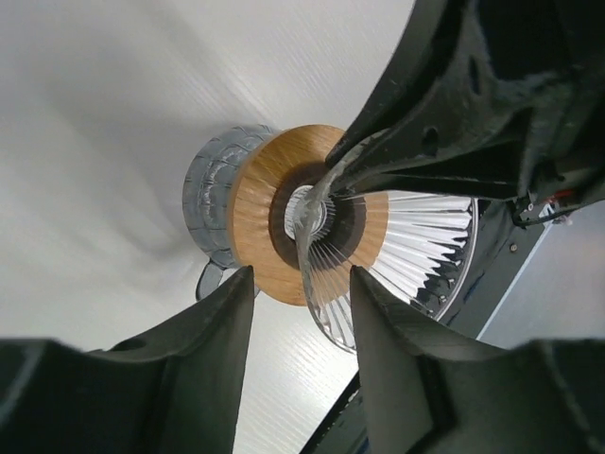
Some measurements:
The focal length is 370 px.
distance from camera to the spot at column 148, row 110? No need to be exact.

Somewhere near 25 centimetres.

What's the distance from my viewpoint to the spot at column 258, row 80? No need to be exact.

It's about 28 centimetres away.

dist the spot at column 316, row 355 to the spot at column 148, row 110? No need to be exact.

About 25 centimetres.

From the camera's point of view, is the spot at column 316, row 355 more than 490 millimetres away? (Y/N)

N

